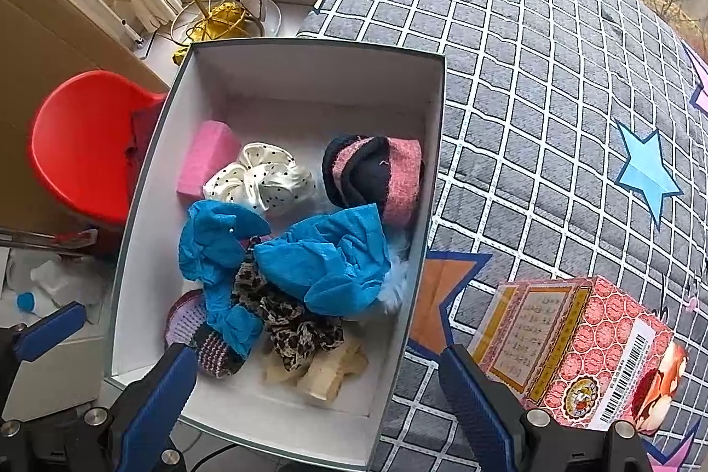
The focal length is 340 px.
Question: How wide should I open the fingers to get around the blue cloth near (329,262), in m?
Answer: Best guess: 0.076 meters.

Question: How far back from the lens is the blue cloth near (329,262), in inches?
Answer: About 7.5 inches from the camera.

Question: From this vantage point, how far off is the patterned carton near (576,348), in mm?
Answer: Approximately 119 millimeters.

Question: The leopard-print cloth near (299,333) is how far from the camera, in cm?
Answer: Estimated at 21.5 centimeters.

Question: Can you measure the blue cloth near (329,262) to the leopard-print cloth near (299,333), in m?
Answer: About 0.056 meters, straight-line.

